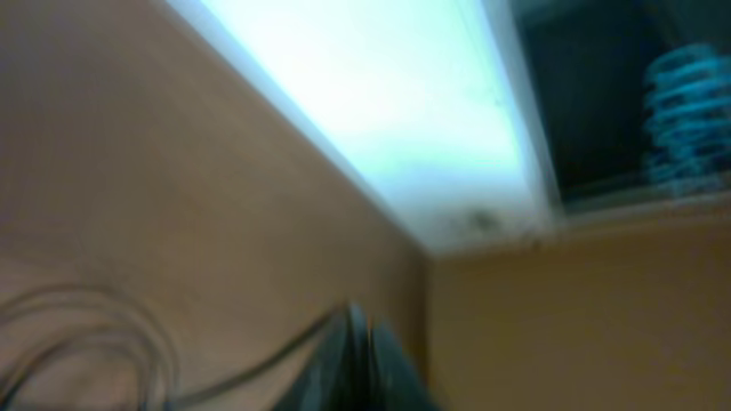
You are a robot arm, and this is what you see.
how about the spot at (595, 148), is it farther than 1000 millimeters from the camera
No
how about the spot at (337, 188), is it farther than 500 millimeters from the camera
Yes
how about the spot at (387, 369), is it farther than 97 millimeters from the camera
No
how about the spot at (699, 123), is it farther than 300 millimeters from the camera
Yes
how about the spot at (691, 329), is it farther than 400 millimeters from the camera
Yes
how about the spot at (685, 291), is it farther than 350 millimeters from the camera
Yes
